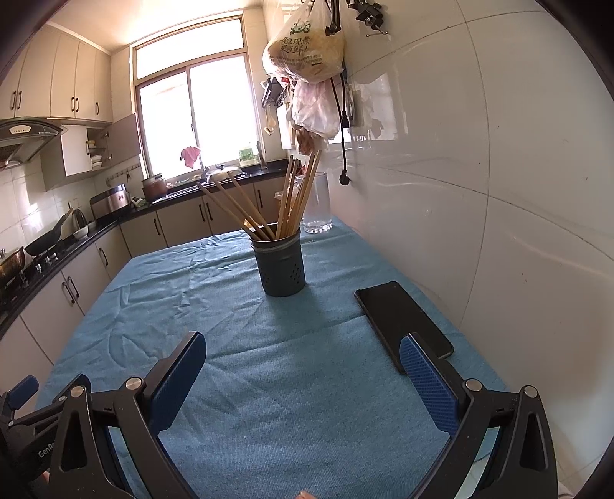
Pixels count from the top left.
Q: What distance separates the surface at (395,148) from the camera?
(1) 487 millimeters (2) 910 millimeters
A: 1
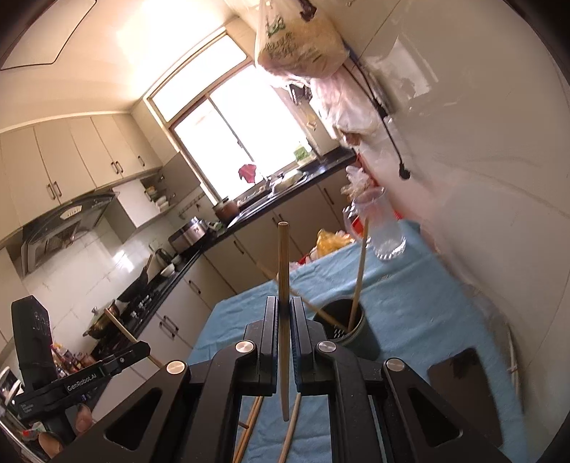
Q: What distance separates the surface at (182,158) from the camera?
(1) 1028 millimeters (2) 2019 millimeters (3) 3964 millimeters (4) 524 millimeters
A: 2
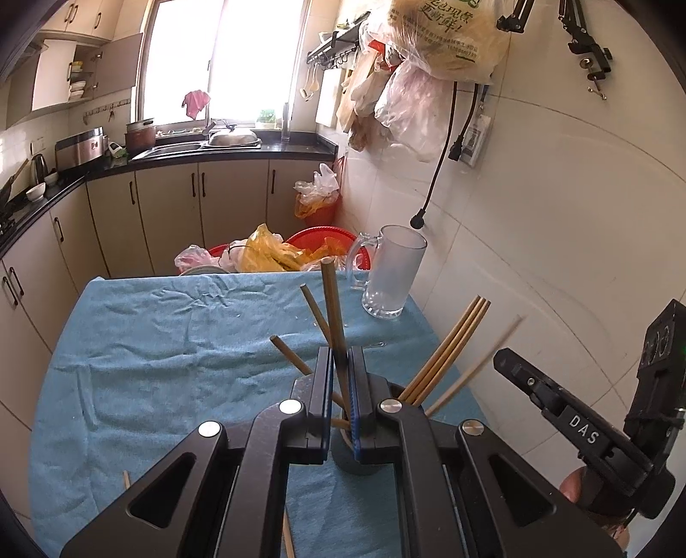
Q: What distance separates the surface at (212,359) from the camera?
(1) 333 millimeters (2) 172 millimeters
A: 1
